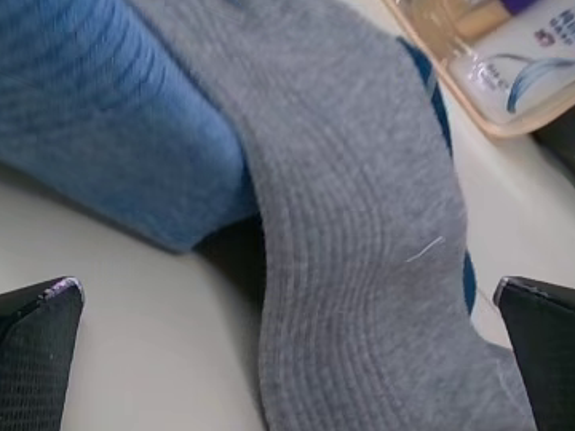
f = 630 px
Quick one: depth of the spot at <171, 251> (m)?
0.13
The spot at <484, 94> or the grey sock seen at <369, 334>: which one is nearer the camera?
grey sock seen at <369, 334>
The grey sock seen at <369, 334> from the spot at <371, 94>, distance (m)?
0.06
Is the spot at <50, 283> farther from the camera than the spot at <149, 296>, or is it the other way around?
spot at <149, 296>
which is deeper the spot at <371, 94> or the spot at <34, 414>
spot at <371, 94>
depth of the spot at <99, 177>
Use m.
0.11
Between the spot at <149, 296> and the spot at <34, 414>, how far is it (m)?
0.05
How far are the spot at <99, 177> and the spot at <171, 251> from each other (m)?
0.03
